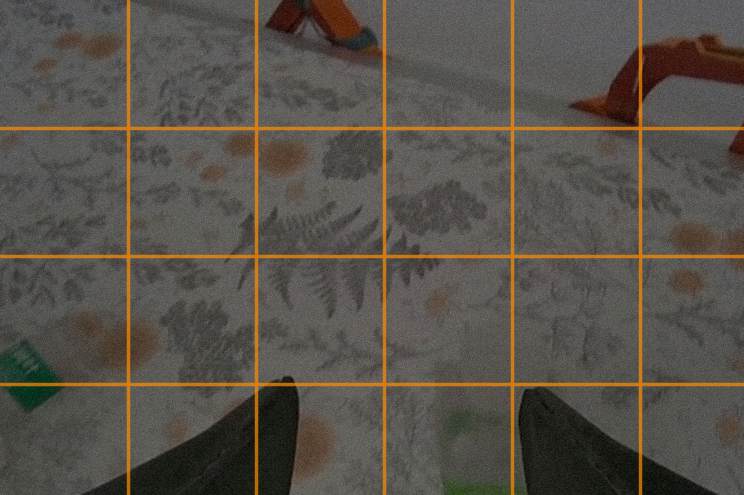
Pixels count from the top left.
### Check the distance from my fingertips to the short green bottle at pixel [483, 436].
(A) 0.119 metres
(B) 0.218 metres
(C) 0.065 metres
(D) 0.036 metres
(A) 0.119 metres

